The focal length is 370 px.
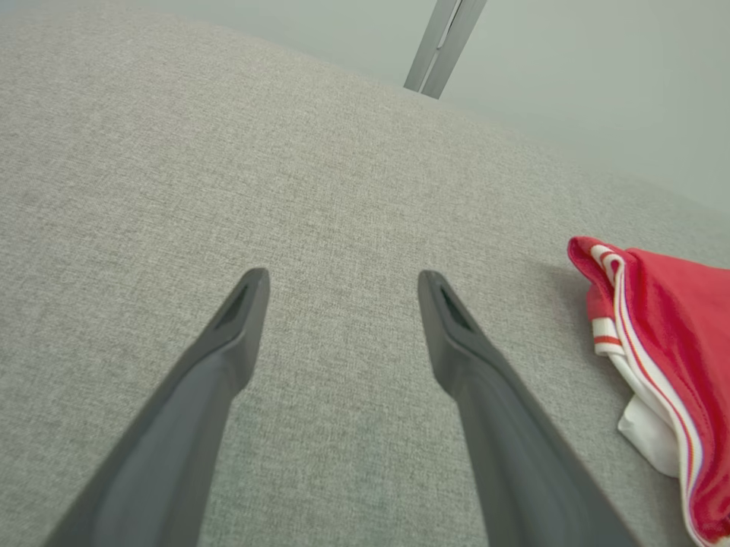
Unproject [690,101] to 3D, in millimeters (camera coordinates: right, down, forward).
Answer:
(627, -333, 727)

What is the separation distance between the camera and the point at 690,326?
0.20 meters

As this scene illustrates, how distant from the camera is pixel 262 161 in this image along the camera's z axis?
22.2 cm

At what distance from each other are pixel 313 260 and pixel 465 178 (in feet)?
0.51

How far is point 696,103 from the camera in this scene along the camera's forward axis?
0.73 m

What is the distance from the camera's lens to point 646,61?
679 millimetres

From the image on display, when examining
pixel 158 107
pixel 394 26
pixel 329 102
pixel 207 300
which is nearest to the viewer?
pixel 207 300

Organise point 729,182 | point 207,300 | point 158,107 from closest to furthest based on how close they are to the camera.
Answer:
point 207,300 → point 158,107 → point 729,182

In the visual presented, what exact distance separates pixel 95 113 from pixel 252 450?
0.21 meters

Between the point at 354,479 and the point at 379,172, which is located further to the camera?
the point at 379,172

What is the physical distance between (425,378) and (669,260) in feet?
0.57

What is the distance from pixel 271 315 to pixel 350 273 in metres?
0.05

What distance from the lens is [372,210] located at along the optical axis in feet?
0.74

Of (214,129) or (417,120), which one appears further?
(417,120)

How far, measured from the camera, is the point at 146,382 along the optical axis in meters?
0.13

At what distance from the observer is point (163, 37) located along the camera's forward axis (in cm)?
30.0

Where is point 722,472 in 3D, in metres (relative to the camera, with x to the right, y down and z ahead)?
(0.160, 0.089, 0.172)

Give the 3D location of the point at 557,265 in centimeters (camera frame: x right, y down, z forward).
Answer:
(12.4, -0.5, 25.0)

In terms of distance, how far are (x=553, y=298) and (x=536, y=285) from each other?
0.48 inches

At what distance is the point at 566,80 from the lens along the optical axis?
0.71m

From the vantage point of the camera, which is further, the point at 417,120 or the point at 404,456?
the point at 417,120

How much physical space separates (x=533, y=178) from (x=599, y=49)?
0.54 metres

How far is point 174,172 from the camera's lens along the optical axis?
19.4 centimetres
